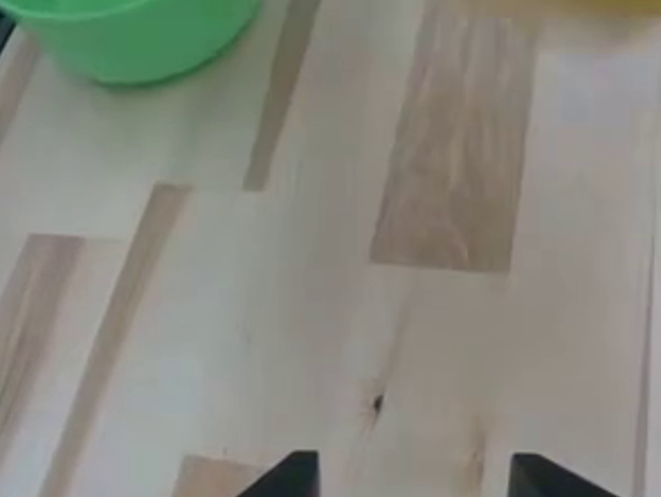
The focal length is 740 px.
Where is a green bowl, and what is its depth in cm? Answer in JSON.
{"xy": [133, 10], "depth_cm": 25.7}
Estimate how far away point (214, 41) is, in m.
0.290
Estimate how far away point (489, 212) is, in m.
0.248
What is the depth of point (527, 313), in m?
0.229
